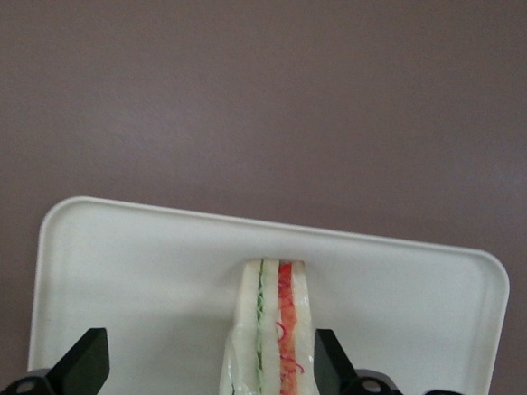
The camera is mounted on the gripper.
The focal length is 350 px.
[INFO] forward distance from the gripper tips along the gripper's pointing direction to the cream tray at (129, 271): 12 cm.
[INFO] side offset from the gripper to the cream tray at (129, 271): 8 cm left.
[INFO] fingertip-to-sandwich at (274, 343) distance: 7 cm.
